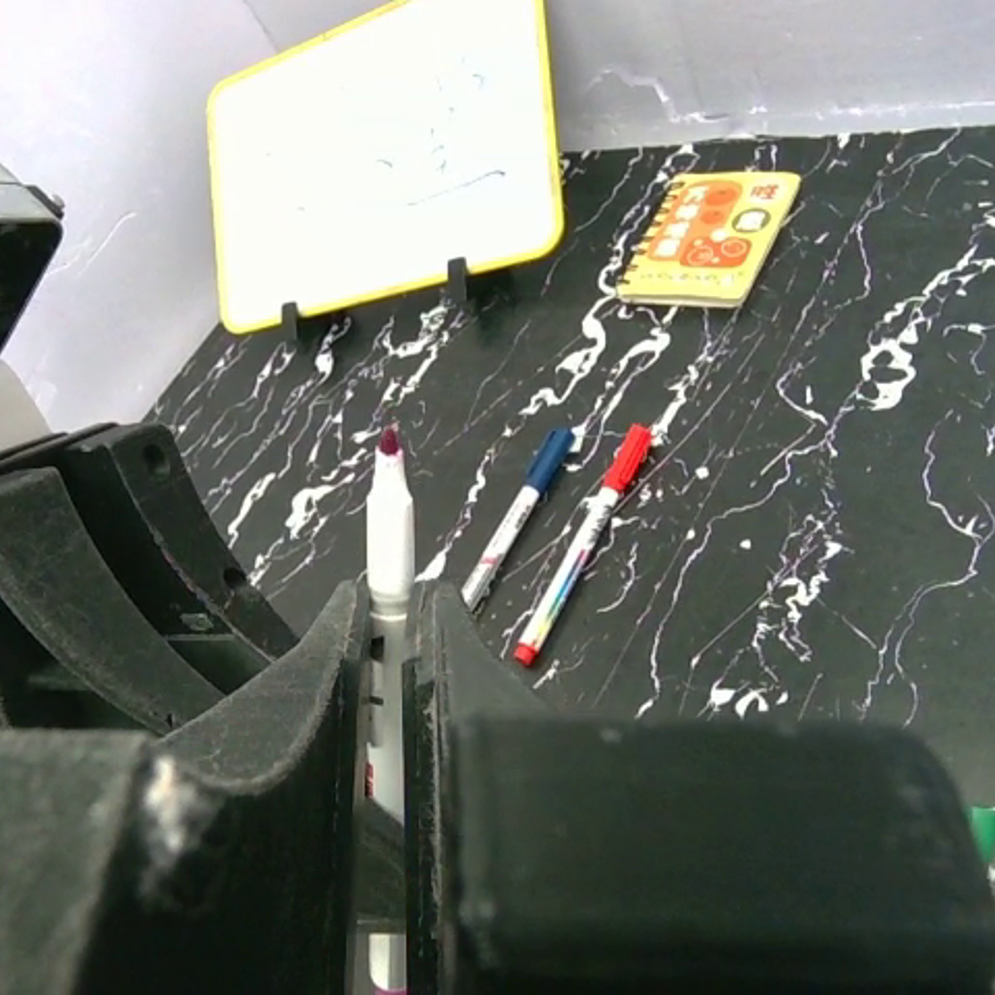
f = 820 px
Putting the white pen seen at column 390, row 533 into the spot the blue-capped pen seen at column 560, row 440 currently occupies means moving it which way in the image, right or left?
Options: right | left
=> right
With the camera turned upside down around its lens axis, which side of the green cap seen at column 985, row 819 would the white pen seen at column 390, row 533 be on, left or right?
Options: right | left
=> right
Nudging the red-capped pen seen at column 635, row 446 sideways with fingers on its left side in the camera's view: away from the gripper or toward the gripper?
Options: away from the gripper | toward the gripper
=> away from the gripper
If a perception system reported the red-capped pen seen at column 635, row 446's side relative to the gripper in the camera view with left and right swapped by a bug, which side would it report, right or left?
Options: right | left
=> left
